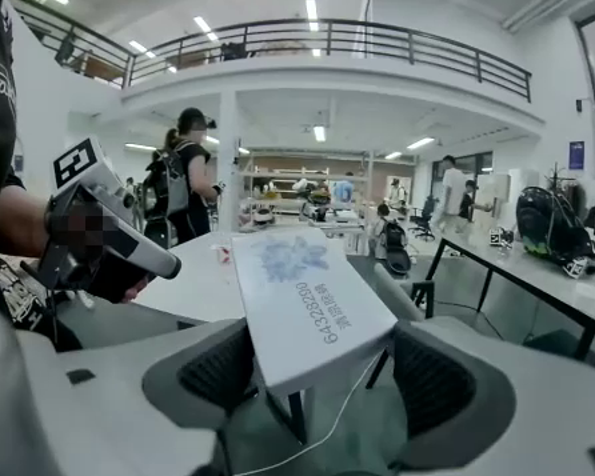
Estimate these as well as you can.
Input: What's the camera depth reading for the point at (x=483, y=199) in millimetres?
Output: The camera is 3141 mm from the point at (x=483, y=199).
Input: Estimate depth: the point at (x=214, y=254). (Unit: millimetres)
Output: 739 mm, roughly.
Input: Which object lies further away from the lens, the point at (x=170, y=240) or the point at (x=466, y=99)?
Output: The point at (x=466, y=99) is further away.
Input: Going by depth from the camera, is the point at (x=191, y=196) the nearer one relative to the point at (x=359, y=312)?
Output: no
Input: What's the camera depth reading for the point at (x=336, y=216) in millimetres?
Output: 3418 mm or so.
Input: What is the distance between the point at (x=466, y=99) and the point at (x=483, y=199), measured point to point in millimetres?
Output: roughly 2250 mm
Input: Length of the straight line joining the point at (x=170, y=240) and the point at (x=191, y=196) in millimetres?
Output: I'd say 295 mm.
